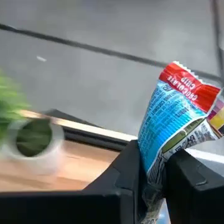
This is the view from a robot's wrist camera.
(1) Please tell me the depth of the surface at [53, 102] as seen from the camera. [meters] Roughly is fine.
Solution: 1.50
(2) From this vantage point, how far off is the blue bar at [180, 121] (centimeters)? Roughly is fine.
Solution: 8
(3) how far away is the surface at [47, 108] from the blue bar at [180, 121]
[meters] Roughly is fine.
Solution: 1.47
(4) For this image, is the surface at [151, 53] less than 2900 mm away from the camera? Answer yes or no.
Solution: yes
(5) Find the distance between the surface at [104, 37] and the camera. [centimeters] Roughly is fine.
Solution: 196
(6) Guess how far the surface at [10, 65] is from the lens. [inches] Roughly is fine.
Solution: 66
